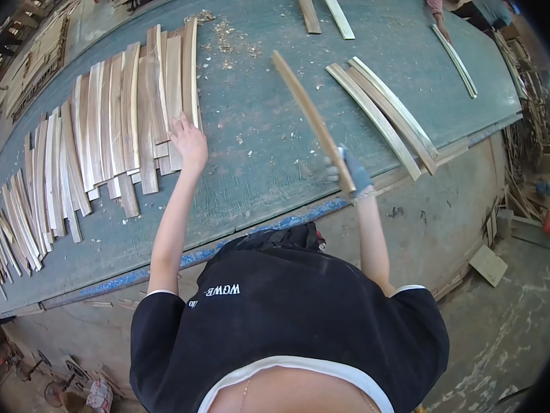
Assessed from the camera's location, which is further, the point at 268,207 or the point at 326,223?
the point at 326,223

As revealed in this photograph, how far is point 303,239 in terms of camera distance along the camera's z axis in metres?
0.46

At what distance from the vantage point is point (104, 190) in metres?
0.47

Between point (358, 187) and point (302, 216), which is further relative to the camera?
point (302, 216)

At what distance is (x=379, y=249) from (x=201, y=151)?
0.41 metres

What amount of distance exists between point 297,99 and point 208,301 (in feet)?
1.51

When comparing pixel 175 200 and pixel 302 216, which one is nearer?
pixel 175 200

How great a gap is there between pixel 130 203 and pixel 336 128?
60.1cm

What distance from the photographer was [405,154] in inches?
20.47

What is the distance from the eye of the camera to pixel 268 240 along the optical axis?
17.00 inches

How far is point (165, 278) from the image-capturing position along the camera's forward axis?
0.28m

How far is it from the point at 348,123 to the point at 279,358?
58.1 cm

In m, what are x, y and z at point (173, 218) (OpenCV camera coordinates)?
(-0.180, 0.022, 0.345)

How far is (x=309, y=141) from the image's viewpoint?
0.54 m

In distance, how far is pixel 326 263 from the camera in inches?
9.14

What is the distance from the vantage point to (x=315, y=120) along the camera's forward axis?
0.43 metres

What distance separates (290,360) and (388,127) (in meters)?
0.61

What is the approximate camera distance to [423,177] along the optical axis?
147.9cm

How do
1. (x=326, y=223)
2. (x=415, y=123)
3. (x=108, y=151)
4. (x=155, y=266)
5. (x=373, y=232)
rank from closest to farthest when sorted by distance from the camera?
(x=155, y=266) < (x=373, y=232) < (x=108, y=151) < (x=415, y=123) < (x=326, y=223)

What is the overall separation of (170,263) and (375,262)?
14.95 inches

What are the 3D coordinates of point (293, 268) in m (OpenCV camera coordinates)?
(0.021, 0.070, 0.233)

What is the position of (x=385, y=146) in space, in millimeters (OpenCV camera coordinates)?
(332, -178, 549)

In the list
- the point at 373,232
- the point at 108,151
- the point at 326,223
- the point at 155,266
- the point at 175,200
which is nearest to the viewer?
the point at 155,266
